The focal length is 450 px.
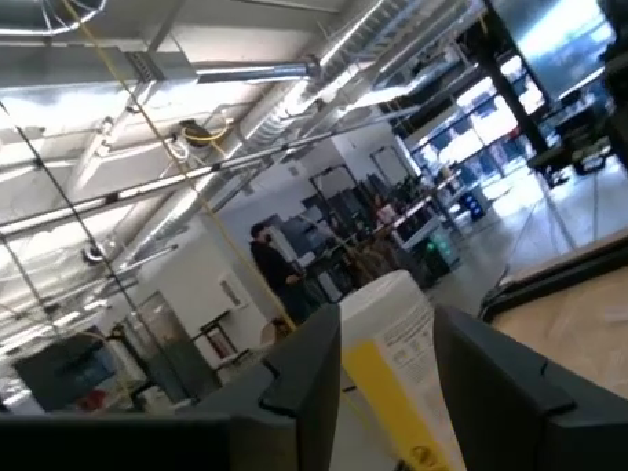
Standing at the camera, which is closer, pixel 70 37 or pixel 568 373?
pixel 568 373

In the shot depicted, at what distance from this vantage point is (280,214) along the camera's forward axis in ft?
17.692

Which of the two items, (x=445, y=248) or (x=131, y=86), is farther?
(x=445, y=248)

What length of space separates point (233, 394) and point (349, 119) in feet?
18.528

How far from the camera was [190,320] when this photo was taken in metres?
5.469

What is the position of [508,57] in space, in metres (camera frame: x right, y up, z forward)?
(0.561, 0.514, 1.249)

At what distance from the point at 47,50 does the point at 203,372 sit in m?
2.486

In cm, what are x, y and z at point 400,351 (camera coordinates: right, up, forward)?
(7.9, -10.6, 40.2)

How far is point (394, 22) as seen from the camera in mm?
4225

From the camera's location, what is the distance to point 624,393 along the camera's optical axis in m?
0.407

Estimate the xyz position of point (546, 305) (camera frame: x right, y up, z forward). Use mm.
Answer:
(377, -113, 697)

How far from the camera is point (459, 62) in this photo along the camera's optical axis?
16.877 feet

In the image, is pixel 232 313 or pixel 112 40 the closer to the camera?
pixel 112 40

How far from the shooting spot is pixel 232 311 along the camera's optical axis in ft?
17.669

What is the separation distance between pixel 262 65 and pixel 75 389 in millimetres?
2890

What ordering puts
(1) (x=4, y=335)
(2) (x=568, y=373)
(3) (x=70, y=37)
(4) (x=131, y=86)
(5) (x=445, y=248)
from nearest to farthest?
(2) (x=568, y=373) → (3) (x=70, y=37) → (4) (x=131, y=86) → (1) (x=4, y=335) → (5) (x=445, y=248)

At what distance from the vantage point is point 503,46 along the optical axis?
1223mm

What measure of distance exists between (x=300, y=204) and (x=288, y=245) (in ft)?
1.831

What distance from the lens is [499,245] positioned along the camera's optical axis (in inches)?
173.83

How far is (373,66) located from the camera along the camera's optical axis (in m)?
5.113

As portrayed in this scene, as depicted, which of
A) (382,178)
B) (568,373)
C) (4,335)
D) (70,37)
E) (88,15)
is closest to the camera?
(568,373)

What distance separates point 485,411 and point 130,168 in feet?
15.527

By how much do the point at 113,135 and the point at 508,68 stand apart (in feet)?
10.319
